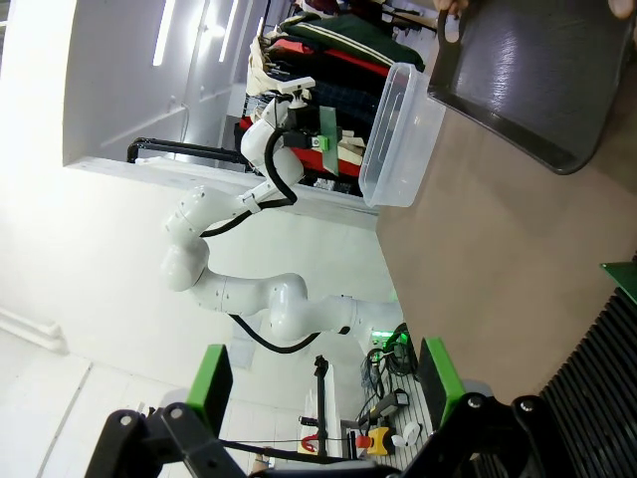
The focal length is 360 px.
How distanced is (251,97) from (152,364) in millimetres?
2330

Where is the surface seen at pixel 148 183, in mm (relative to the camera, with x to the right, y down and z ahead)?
(-1049, -394, 1997)

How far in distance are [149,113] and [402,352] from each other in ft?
10.529

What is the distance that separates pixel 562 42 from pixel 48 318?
3.635 m

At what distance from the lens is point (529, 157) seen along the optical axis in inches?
16.25

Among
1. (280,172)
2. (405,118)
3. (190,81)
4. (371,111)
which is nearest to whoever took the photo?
(405,118)

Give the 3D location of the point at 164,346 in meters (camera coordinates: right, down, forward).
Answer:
(-1.268, 0.793, 2.659)

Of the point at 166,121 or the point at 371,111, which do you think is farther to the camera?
the point at 166,121

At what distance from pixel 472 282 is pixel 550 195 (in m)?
0.190

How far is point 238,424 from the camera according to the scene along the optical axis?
2733 millimetres

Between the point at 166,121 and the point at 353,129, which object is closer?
the point at 353,129

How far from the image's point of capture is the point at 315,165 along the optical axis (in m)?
2.214

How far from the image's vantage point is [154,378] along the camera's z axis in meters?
2.887

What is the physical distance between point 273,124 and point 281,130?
3.2 centimetres

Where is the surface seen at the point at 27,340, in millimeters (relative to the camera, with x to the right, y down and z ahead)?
(-2913, 910, 2625)

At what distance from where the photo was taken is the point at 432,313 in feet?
2.012

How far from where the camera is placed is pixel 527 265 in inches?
15.16

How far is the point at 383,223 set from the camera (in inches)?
40.04

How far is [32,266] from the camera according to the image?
224.6cm

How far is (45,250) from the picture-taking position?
2.177 meters

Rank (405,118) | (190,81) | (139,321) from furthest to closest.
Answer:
(190,81) → (139,321) → (405,118)

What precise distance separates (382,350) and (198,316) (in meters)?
1.825

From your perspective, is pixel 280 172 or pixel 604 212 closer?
pixel 604 212
